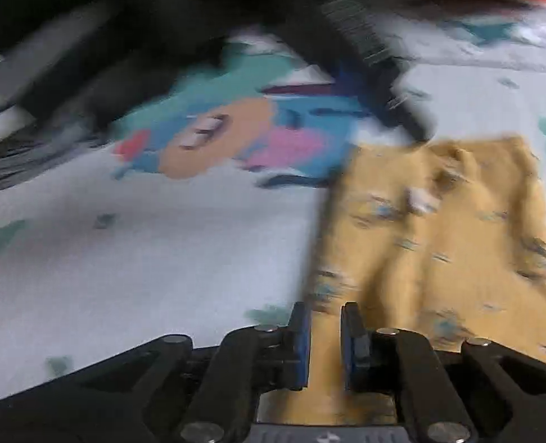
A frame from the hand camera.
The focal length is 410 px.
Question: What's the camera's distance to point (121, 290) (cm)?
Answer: 26.6 cm

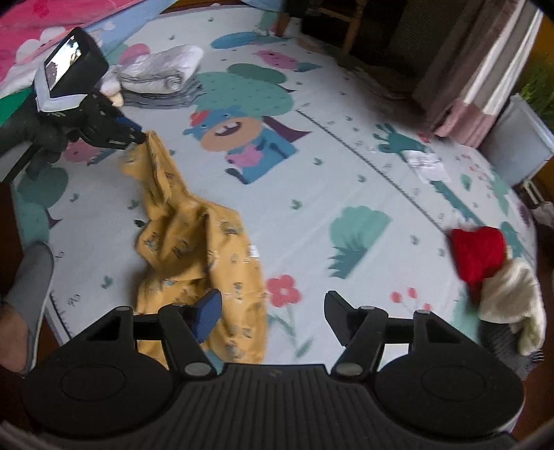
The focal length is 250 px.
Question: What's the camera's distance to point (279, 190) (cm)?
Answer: 51.7 cm

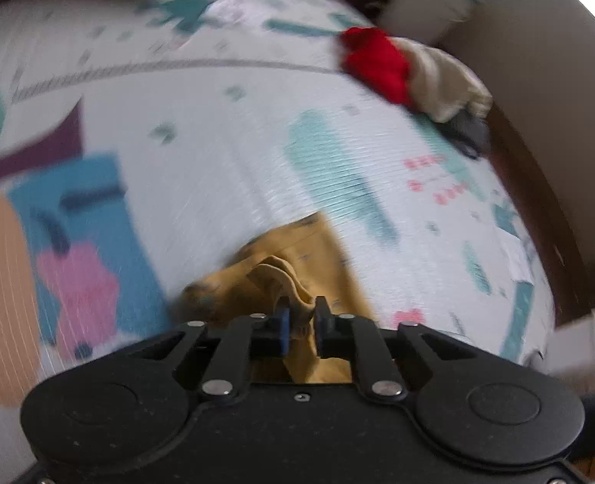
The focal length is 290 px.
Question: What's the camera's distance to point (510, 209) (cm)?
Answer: 64.7 cm

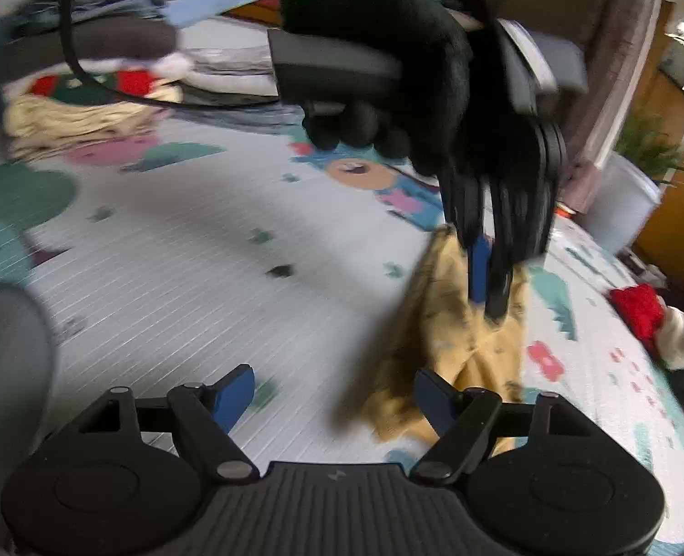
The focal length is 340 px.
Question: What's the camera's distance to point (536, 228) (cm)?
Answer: 15.4 cm

